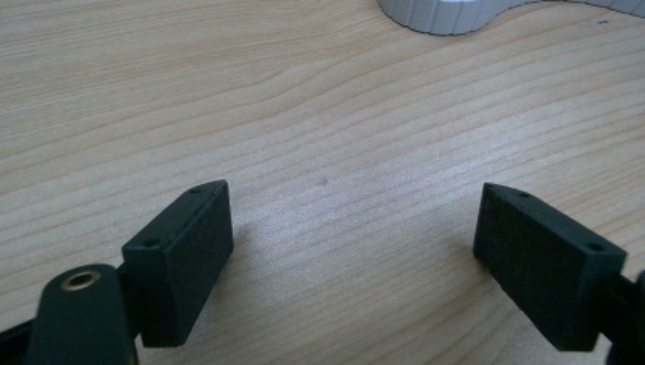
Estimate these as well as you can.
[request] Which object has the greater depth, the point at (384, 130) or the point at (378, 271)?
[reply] the point at (384, 130)
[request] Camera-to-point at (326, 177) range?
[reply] roughly 12.2 centimeters
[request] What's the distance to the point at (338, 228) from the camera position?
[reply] roughly 11.1 centimeters
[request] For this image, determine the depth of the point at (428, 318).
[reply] roughly 9.6 centimeters
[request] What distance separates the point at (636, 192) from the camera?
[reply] roughly 11.7 centimeters
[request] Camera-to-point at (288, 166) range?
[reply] roughly 12.5 centimeters
